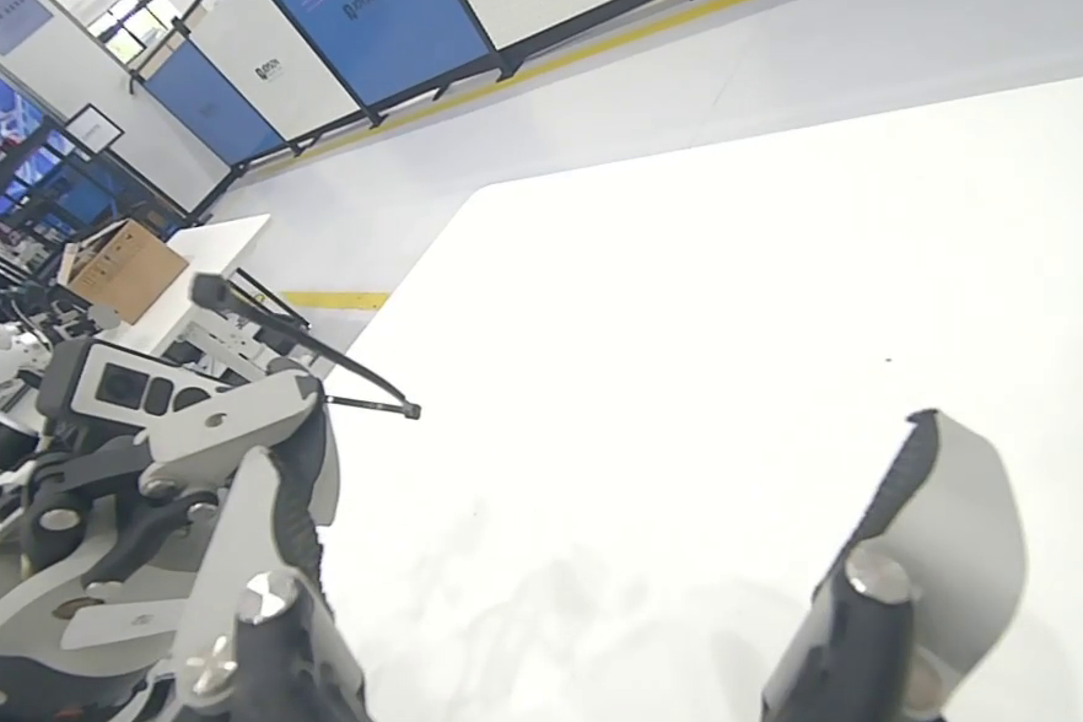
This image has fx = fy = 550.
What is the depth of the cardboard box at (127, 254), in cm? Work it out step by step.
True span ≈ 22.3 cm
Edge pixels: (89, 301), (148, 230)
Span in the image = √((148 − 89)² + (301 − 230)²) = 92 px
Depth = focal length × true span ÷ span in the image = 550 × 22.3 ÷ 92 = 133.3 cm
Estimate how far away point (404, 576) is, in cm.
38.9
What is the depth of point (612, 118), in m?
2.08
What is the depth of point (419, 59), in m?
3.02
